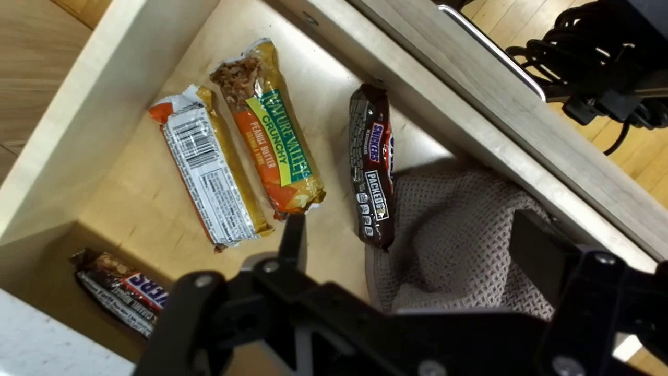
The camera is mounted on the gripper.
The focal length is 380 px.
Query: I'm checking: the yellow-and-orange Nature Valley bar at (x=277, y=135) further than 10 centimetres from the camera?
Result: Yep
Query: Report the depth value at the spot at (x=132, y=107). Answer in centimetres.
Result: 26.1
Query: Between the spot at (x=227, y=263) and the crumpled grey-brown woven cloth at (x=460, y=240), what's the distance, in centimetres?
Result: 18.7
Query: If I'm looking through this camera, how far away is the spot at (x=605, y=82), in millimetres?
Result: 258
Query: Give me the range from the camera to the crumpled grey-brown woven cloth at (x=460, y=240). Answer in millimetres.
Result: 257
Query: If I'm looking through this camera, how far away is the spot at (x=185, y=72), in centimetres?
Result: 28.3
